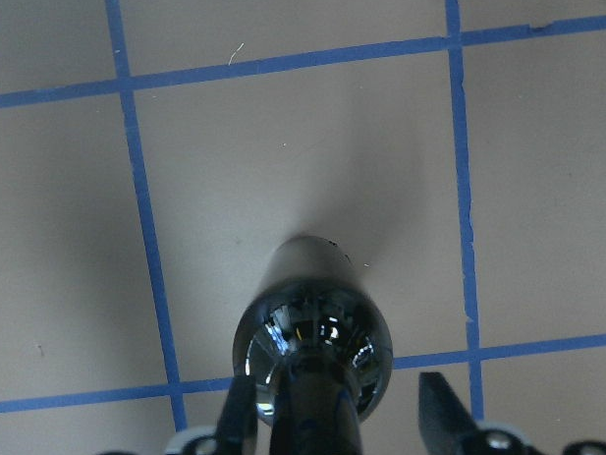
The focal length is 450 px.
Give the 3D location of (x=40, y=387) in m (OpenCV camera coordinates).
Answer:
(-0.214, 0.131, 0.371)

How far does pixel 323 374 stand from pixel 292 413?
0.078ft

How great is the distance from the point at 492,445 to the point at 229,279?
26.8cm

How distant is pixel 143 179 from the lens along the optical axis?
34.4 cm

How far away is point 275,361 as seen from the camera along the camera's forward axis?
18.1cm

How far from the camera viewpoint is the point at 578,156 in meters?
0.336

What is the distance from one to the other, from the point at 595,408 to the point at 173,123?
40.3cm

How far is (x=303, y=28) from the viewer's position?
0.326m

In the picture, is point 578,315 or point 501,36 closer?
point 501,36

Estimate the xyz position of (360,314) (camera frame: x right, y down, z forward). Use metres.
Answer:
(0.025, 0.038, 0.197)

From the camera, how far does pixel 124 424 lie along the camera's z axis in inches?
14.74

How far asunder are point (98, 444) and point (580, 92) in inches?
18.45

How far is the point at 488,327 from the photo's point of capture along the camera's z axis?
0.356m

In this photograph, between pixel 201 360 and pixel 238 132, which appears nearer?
pixel 238 132

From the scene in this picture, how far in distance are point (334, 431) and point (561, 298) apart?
0.295 m

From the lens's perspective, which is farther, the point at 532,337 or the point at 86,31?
the point at 532,337

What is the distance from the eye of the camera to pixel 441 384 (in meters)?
0.144

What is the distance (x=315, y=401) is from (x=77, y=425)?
320 millimetres

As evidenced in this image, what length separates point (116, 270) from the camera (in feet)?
1.165

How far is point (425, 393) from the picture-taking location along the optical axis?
0.148 m

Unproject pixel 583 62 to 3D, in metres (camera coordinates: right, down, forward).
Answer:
(0.204, -0.120, 0.326)
